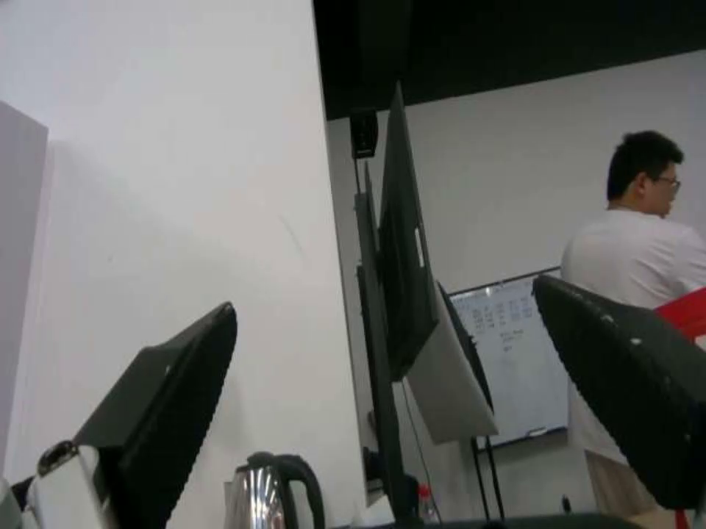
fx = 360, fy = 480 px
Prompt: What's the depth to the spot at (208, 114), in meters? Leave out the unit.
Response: 1.05

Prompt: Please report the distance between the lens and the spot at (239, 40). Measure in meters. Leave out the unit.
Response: 1.08

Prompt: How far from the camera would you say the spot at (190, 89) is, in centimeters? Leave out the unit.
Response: 106

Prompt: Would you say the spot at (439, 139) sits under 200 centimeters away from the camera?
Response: nope

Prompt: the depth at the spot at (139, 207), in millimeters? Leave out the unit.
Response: 1002

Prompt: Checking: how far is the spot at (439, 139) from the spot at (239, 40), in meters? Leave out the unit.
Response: 2.43

